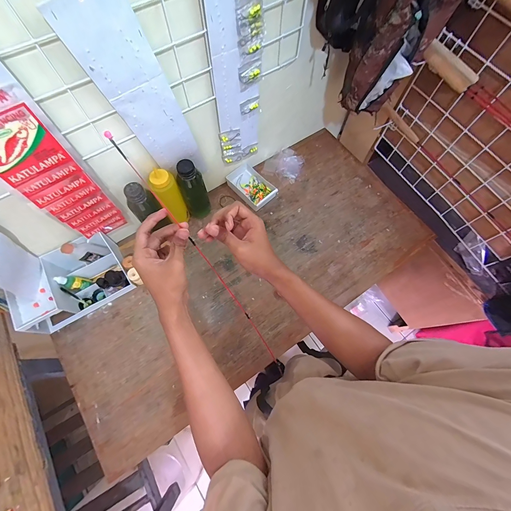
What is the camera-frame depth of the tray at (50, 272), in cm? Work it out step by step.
Edge pixels: (0, 286), (135, 286)
Real size across the line of sight ~ 33.1 cm
Apparent size = 135 - 0 = 135 px
Focal length ~ 260 px
Distance from the camera = focal length * real size / apparent size = 260 * 33.1 / 135 = 63.7 cm
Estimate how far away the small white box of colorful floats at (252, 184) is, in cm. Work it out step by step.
Edge pixels: (234, 170), (268, 202)
Real size across the line of sight ~ 14.2 cm
Apparent size = sqrt((268 - 234)**2 + (202 - 170)**2) = 47 px
Distance from the camera = focal length * real size / apparent size = 260 * 14.2 / 47 = 78.6 cm
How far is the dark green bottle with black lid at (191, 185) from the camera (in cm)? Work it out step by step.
Edge pixels: (182, 159), (202, 218)
Real size across the line of sight ~ 16.4 cm
Apparent size = sqrt((202 - 182)**2 + (218 - 159)**2) = 62 px
Distance from the camera = focal length * real size / apparent size = 260 * 16.4 / 62 = 68.8 cm
